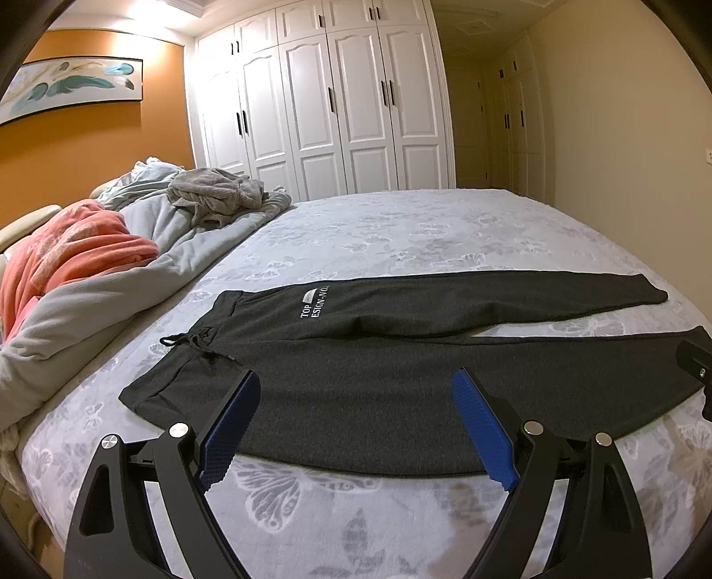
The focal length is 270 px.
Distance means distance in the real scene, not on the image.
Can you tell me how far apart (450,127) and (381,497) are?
2315 mm

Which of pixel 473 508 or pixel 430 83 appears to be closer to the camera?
pixel 473 508

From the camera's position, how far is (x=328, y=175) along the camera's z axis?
2.102m

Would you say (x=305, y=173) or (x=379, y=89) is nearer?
(x=379, y=89)

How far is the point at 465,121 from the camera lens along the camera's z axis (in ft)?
11.003

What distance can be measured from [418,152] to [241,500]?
7.471 ft

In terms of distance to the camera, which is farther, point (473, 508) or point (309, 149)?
point (309, 149)

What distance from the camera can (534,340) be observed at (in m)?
0.296

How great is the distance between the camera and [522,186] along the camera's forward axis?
2938 millimetres

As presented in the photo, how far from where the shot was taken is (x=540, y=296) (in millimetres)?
377

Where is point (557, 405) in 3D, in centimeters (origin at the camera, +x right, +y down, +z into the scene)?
(20.3, 10.8, 21.1)

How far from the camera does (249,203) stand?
3.894 ft

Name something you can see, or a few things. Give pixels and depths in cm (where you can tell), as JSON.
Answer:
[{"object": "bed", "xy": [400, 231], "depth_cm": 78.1}, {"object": "orange blanket", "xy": [75, 249]}]

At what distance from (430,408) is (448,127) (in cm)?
221.7

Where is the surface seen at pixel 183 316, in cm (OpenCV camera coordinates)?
(-36.8, 3.5, 50.0)

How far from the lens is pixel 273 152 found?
6.651ft

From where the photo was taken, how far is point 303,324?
379 mm

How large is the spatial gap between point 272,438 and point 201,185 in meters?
1.221
